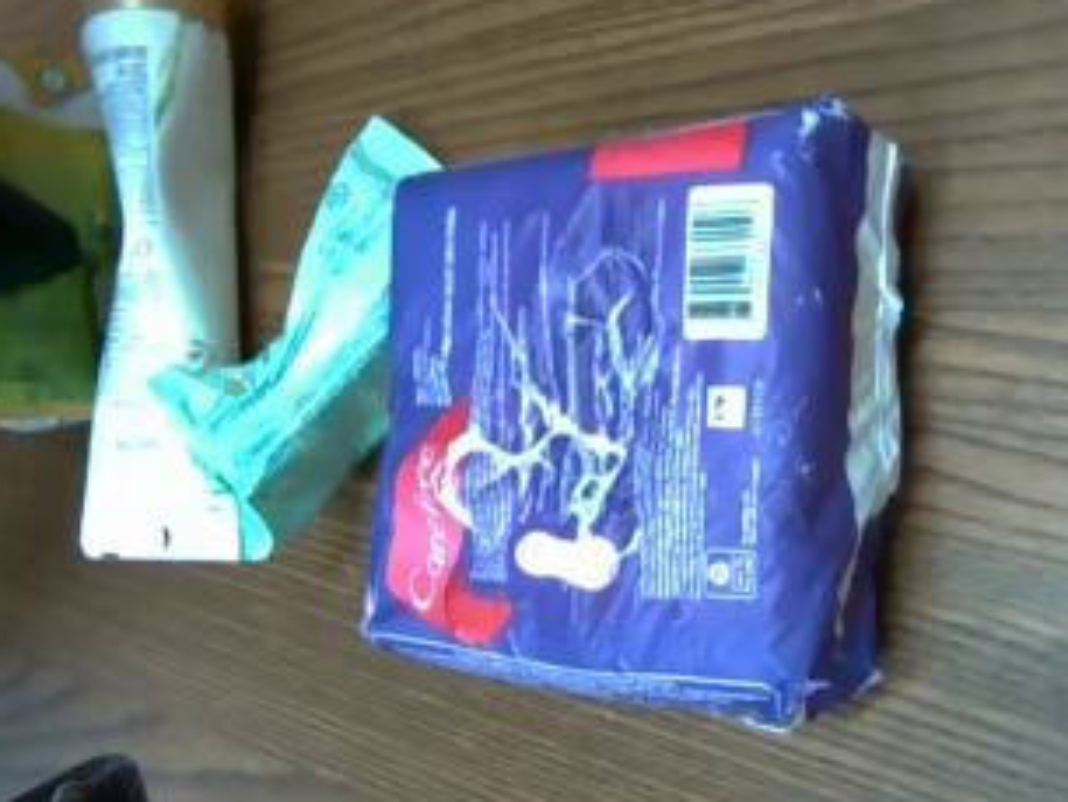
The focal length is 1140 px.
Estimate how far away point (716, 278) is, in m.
0.238
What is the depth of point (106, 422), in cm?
37.1
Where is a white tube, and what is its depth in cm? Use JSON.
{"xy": [159, 509], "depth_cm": 35.9}
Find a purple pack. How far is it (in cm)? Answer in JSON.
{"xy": [642, 464], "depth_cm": 24.3}
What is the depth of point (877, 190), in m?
0.253
